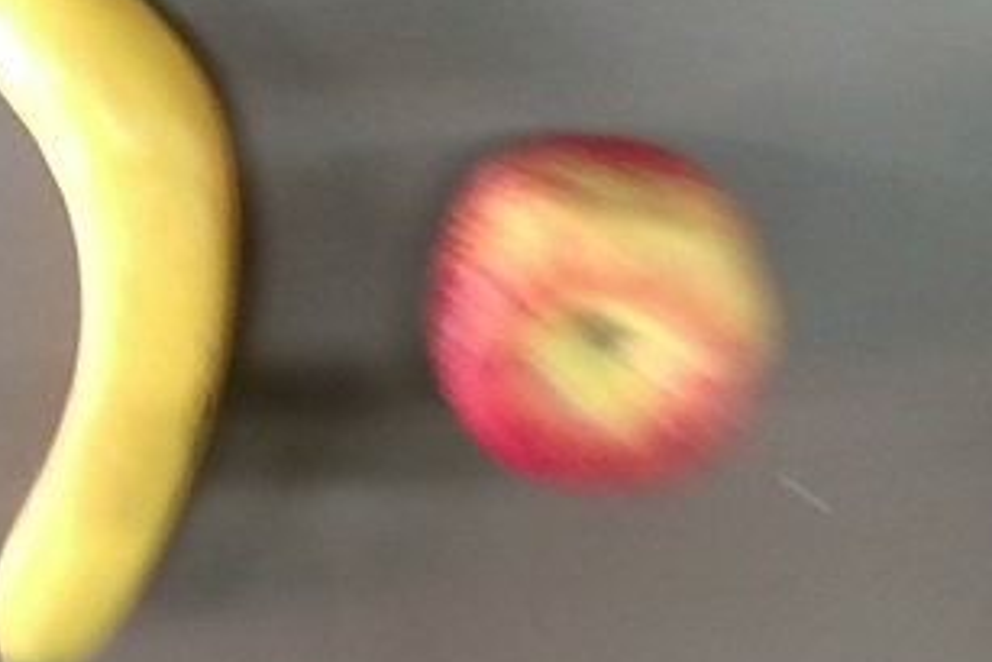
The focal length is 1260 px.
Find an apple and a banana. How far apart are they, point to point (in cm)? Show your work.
Apple: at (605, 318), depth ≈ 24.8 cm
Banana: at (117, 108), depth ≈ 26.8 cm
Gap across the image ≈ 11.0 cm
Depth gap = 26.8 - 24.8 = 2.0 cm
Total distance = √(gap across the image² + depth gap²) = √(11.0² + 2.0²) = 11.2 cm
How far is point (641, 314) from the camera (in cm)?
24.7
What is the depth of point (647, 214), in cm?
24.6
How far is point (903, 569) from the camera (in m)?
0.333
